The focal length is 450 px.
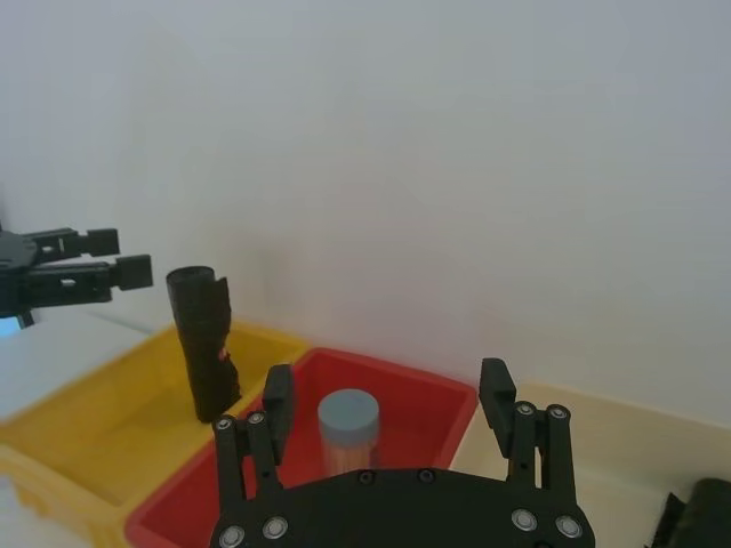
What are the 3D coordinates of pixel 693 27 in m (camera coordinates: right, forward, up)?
(0.199, 0.271, 0.150)

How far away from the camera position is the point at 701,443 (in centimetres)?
35.6

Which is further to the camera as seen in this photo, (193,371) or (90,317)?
(90,317)

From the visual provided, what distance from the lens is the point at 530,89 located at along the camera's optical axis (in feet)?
1.09

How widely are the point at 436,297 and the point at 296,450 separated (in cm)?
20.1

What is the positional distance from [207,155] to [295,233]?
0.14 metres

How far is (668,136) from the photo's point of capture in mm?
303

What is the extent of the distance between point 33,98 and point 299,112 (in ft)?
1.43

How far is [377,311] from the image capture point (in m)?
0.49

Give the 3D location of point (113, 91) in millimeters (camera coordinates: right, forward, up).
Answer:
(-305, 534, 219)

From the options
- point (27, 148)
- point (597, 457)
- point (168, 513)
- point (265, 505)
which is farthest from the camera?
point (27, 148)

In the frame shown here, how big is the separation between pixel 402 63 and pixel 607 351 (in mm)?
299

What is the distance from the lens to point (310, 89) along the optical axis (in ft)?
1.39

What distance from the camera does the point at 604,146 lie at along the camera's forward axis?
324 millimetres

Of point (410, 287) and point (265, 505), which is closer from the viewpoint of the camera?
point (265, 505)

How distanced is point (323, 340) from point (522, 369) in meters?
0.23

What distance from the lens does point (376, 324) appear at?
0.50 meters

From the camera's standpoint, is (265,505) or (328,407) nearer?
(265,505)

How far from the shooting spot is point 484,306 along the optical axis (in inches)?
16.72

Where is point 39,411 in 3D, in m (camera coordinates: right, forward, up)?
(-0.312, 0.423, -0.131)

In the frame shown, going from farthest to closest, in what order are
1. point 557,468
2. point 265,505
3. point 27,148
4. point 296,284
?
point 27,148
point 296,284
point 557,468
point 265,505

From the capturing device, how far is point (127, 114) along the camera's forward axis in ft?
1.77

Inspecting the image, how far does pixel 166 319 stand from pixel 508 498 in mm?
619
